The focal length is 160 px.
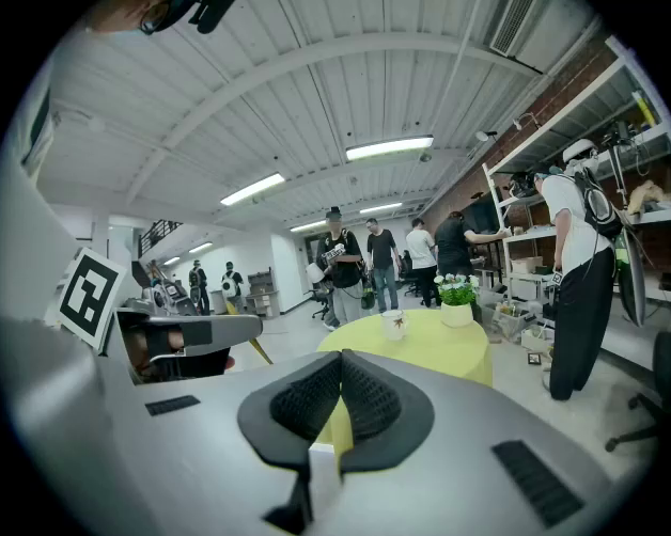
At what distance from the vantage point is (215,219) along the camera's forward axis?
348.8 cm

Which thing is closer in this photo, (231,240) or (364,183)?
(364,183)

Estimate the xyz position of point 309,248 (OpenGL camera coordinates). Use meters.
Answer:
(-0.969, 0.731, -5.932)

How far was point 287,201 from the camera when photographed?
395.8cm

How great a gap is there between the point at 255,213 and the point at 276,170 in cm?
184.3

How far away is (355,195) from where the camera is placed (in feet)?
14.404

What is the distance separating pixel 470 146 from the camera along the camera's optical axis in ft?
7.447

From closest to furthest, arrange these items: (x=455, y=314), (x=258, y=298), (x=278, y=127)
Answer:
(x=455, y=314) < (x=278, y=127) < (x=258, y=298)

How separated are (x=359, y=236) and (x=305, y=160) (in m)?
3.453

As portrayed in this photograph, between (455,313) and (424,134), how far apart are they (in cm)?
312.9

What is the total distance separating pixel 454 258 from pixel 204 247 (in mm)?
6730

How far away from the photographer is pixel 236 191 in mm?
2353

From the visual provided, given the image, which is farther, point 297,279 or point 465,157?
point 297,279

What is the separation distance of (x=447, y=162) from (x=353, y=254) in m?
3.566

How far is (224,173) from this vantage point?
7.641 ft

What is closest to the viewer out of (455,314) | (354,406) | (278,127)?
(354,406)

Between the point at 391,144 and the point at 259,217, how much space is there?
155.89 inches

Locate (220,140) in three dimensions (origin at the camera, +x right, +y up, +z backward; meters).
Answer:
(-1.590, 1.753, -1.629)

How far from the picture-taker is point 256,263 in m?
4.583

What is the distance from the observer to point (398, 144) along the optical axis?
1.903 metres

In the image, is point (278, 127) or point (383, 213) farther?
point (383, 213)

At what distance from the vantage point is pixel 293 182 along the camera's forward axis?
10.060 ft

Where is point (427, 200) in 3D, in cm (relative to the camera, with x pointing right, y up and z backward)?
(317.9, 236.7, -490.1)
